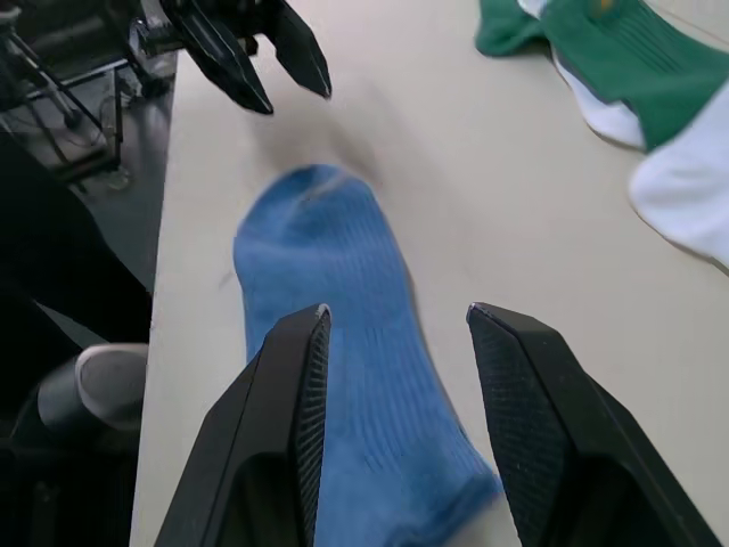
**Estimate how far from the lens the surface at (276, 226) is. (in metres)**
around 0.251 m

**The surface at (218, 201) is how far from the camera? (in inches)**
around 11.5 in

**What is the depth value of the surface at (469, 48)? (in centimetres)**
around 33.7 cm

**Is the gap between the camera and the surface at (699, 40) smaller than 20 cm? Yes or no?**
no

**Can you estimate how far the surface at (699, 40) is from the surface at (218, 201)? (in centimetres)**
around 32.5 cm

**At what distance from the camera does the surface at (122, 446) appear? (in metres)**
around 0.345 m

